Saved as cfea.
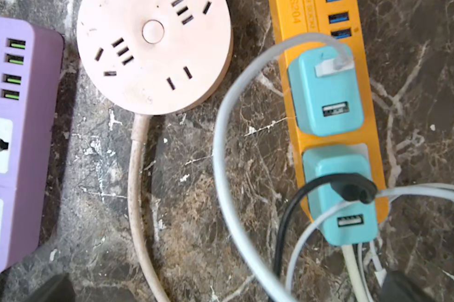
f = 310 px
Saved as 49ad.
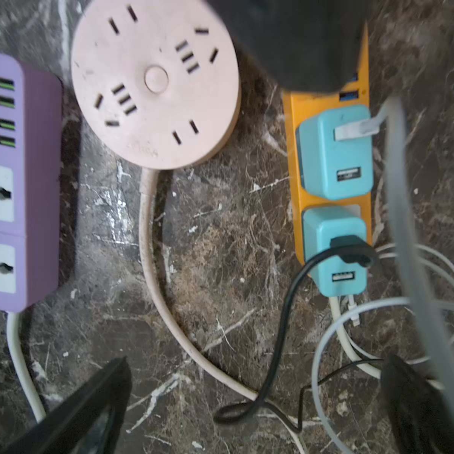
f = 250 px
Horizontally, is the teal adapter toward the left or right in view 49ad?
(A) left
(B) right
(B)
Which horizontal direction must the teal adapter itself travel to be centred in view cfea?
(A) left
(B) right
(A)
